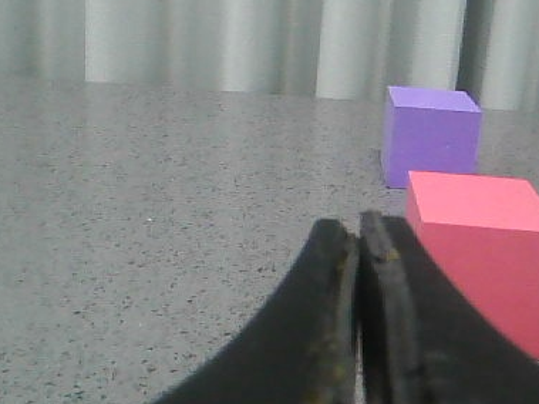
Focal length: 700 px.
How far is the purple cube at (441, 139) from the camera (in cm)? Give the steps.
Physical size ~ 6.4 cm
Edge pixels: (384, 135), (477, 143)
Size in pixels = sqrt((477 - 384)**2 + (143 - 135)**2) = 93 px
Depth = focal length * physical size / size in pixels = 700 * 6.4 / 93 = 48.2 cm
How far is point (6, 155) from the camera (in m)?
0.487
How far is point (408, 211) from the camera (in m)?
0.332
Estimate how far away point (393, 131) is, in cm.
47.8
